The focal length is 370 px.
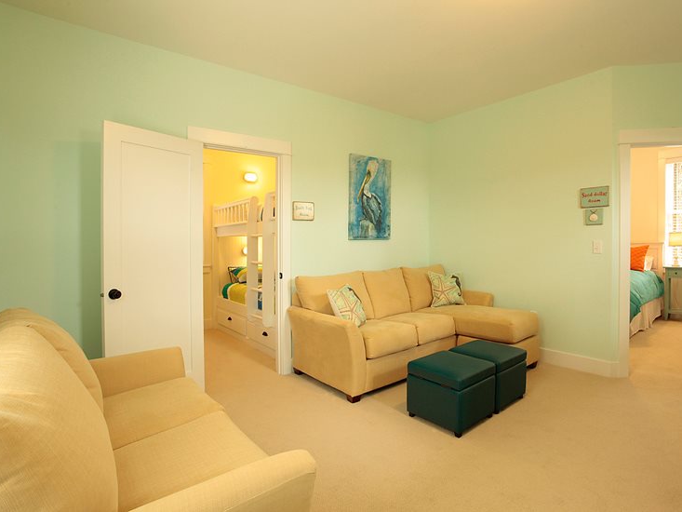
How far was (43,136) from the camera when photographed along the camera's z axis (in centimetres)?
248

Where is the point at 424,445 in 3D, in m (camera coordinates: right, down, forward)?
(0.51, 1.14, 2.21)

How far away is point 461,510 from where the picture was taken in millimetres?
1662

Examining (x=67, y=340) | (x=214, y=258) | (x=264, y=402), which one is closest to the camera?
(x=67, y=340)

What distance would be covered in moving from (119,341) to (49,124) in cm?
151

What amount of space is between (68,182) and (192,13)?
1.40m

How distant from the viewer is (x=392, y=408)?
2746 millimetres

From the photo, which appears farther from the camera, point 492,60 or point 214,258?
point 214,258

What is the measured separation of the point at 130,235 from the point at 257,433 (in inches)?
61.9

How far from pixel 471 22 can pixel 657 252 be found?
223 inches

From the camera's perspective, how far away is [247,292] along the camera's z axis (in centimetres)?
460

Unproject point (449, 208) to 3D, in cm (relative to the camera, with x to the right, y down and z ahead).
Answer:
(138, -61, 462)

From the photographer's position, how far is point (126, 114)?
275 cm

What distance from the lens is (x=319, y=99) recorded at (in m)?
3.73

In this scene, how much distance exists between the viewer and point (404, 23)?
8.40 feet

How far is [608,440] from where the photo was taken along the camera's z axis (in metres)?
2.20

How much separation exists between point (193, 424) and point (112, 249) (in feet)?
4.75

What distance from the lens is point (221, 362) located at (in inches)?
152

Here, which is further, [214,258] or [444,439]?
[214,258]

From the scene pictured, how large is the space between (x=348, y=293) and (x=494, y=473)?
1.77m

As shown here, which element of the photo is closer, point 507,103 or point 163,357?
point 163,357

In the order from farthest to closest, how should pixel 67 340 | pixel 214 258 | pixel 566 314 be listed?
1. pixel 214 258
2. pixel 566 314
3. pixel 67 340

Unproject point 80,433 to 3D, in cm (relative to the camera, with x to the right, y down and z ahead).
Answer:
(-65, 44, 94)
